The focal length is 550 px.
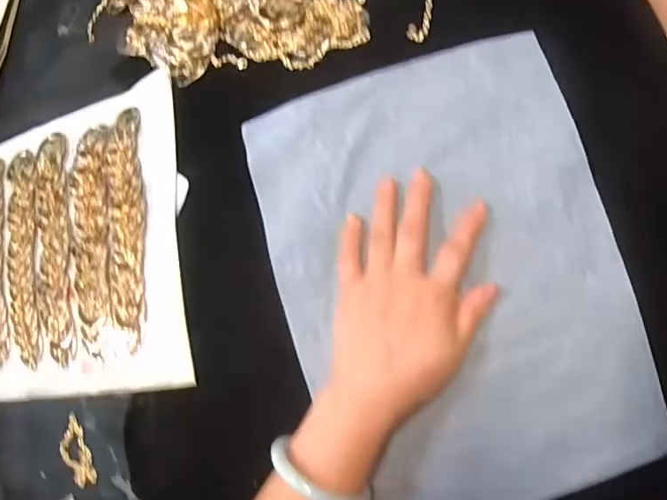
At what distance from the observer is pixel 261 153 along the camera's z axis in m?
0.44

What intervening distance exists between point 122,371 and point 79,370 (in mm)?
57

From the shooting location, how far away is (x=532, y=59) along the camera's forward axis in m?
0.39

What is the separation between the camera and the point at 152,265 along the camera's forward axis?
44.1 cm

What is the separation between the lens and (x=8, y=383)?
1.588 feet

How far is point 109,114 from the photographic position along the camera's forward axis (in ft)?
1.60

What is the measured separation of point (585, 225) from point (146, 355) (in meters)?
0.37

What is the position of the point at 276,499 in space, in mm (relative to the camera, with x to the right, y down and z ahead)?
(-42, 163, 330)

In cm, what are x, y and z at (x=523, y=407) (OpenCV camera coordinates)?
(13.2, 11.2, 35.6)

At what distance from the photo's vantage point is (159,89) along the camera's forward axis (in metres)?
0.47

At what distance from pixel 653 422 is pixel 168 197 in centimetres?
42.0

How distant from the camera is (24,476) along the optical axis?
46.6cm

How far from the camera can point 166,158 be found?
44.7 cm

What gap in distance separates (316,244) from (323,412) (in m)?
0.13

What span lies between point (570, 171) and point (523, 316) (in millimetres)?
114

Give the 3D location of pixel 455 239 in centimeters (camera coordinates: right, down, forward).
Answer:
(8.5, -0.8, 37.3)

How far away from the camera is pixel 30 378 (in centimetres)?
47.5
